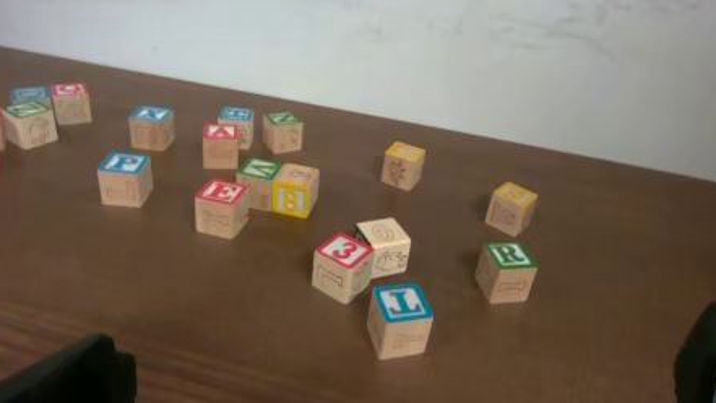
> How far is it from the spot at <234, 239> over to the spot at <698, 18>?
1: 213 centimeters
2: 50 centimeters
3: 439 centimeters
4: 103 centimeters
2
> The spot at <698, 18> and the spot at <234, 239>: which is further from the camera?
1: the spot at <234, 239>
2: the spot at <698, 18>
2
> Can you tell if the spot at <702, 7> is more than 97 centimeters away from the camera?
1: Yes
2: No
2
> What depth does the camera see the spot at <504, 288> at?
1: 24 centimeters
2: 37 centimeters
2
